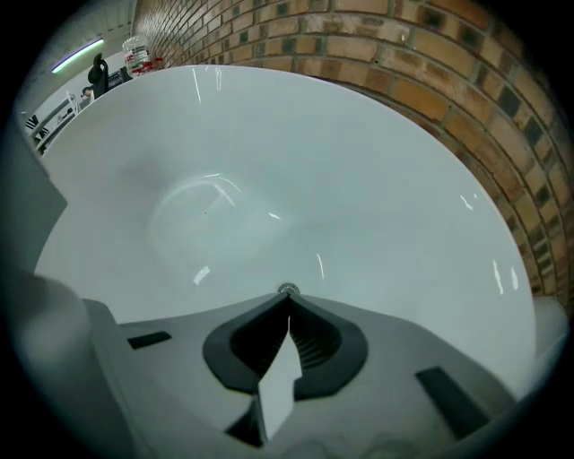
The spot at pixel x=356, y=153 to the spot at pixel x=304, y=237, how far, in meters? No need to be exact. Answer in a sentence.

In the real scene, the spot at pixel x=356, y=153 and the spot at pixel x=304, y=237 are separated by 0.28 m, point to point.

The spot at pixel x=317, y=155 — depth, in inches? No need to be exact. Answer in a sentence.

The range from the camera to the spot at pixel x=317, y=155 is 12 in.

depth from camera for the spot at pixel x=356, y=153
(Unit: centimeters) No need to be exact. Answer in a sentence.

From where the picture was taken, the spot at pixel x=356, y=153 is about 24 cm away.

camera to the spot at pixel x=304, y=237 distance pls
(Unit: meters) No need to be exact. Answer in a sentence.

Relative to the camera, the spot at pixel x=304, y=237 sits at a depth of 0.43 m.

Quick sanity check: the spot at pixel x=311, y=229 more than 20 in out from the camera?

No

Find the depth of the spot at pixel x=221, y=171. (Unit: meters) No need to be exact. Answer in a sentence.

From the viewpoint of this photo, the spot at pixel x=221, y=171 is 0.50 m away.

